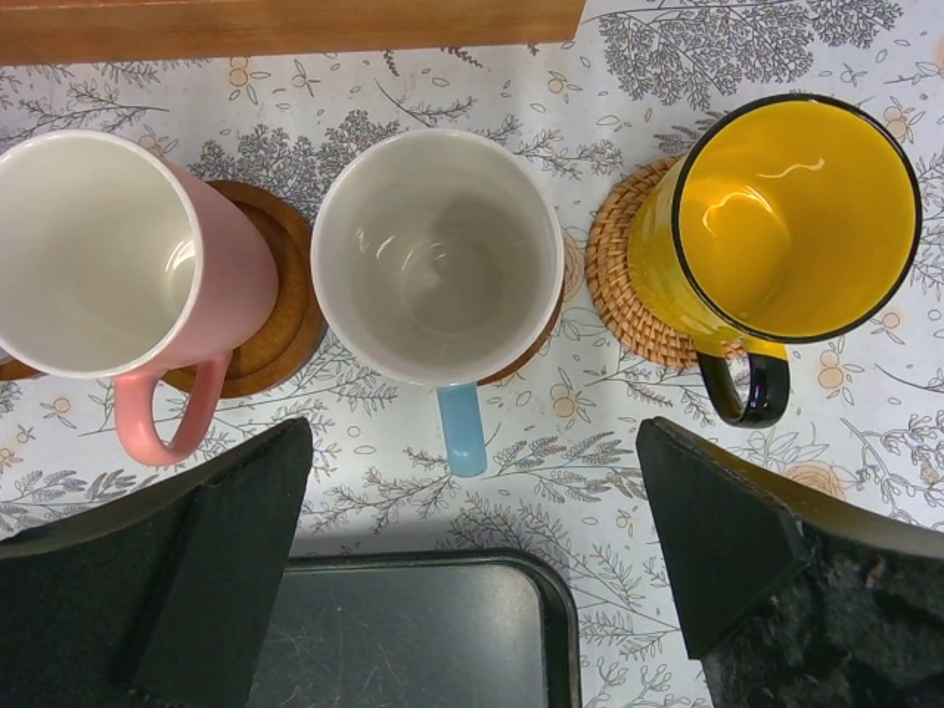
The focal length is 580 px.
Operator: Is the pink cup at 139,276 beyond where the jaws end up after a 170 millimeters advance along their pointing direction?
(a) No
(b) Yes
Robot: a
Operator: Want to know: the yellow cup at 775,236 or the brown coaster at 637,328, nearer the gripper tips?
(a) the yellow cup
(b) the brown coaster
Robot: b
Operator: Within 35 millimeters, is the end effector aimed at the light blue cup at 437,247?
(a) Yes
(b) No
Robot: b
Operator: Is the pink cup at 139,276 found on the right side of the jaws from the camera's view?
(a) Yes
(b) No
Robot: b
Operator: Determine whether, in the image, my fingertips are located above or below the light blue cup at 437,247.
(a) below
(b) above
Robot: a
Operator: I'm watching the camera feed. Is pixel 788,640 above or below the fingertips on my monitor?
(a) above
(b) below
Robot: b
